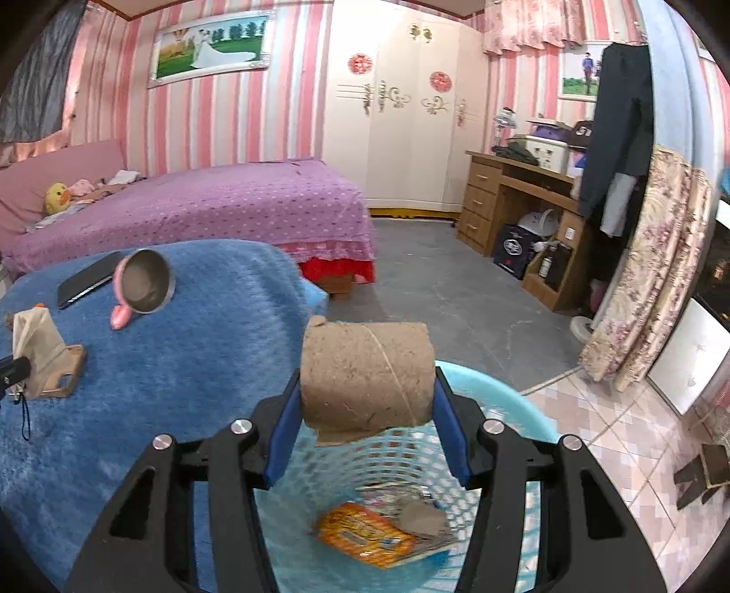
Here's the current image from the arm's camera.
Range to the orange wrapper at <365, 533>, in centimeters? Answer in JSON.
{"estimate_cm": 23.3}
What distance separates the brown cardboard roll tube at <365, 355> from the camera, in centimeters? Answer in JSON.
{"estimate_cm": 11.1}
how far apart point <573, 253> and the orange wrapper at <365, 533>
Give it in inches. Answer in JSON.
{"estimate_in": 58.9}
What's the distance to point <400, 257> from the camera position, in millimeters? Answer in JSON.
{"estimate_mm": 1743}
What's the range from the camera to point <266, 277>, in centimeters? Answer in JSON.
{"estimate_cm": 39.8}
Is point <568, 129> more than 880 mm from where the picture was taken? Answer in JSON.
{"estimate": true}
